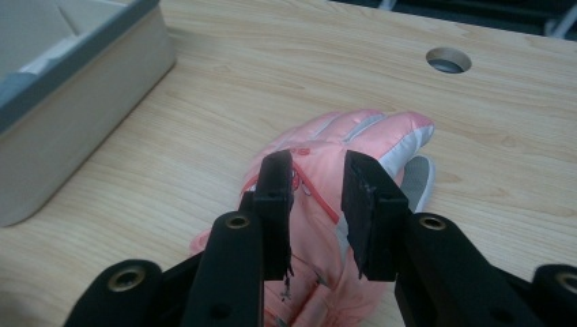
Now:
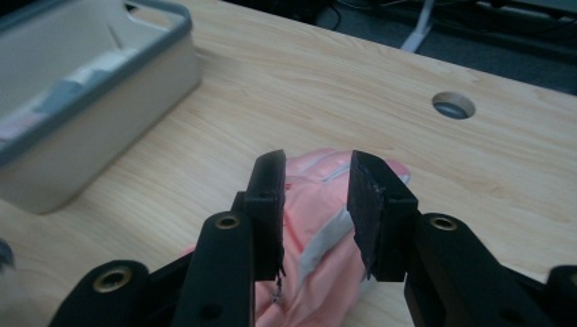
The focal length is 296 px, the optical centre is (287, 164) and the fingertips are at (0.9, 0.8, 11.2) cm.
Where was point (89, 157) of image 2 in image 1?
[58, 154]
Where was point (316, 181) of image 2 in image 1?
[337, 142]
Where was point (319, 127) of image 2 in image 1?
[313, 96]
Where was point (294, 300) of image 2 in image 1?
[340, 276]
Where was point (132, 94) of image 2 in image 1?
[100, 77]
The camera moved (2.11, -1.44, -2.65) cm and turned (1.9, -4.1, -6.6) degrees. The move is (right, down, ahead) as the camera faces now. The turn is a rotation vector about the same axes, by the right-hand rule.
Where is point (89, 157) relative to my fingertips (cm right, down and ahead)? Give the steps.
Same point in image 1: (58, 154)
Lens distortion: small
With the camera's turn undone = (58, 154) rotated by (-1.9, 4.1, 6.6) degrees = (92, 140)
Parallax in y = 140 - 157 = -17 px
Pixels from centre = 140 - 164 = -24 px
Depth = (focal length * move down - pixels from centre * move ahead) / parallax = (296 * (-1.44) - (-24) * (-2.65)) / (-17) = (-426.24 - 63.6) / (-17) = -489.84 / (-17) = 28.8 cm
Right of the camera: about -19.5 cm
Down from the camera: about -0.7 cm
Offset = (right, down, depth) - fingertips = (-19.5, -0.7, 28.8) - (0.9, 0.8, 11.2) = (-20.4, -1.5, 17.6) cm
Would closing now pinch that exact spot? no
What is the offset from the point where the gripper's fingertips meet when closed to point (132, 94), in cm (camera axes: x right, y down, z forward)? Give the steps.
Same point in image 1: (100, 77)
Lens distortion: small
With the camera's turn undone = (100, 77) rotated by (-1.9, 4.1, 6.6) degrees = (140, 72)
Parallax in y = 72 - 94 = -22 px
Pixels from centre = 72 - 164 = -92 px
Depth = (focal length * move down - pixels from centre * move ahead) / parallax = (296 * (-1.44) - (-92) * (-2.65)) / (-22) = (-426.24 - 243.8) / (-22) = -670.04 / (-22) = 30.5 cm
Right of the camera = (x - centre x) * depth / focal length = (132 - 287) * 30.5 / 296 = -16.0 cm
Down from the camera = (y - centre y) * depth / focal length = (94 - 164) * 30.5 / 296 = -7.2 cm
Offset = (right, down, depth) - fingertips = (-16.0, -7.2, 30.5) - (0.9, 0.8, 11.2) = (-16.9, -8.0, 19.3) cm
Would closing now pinch that exact spot? no
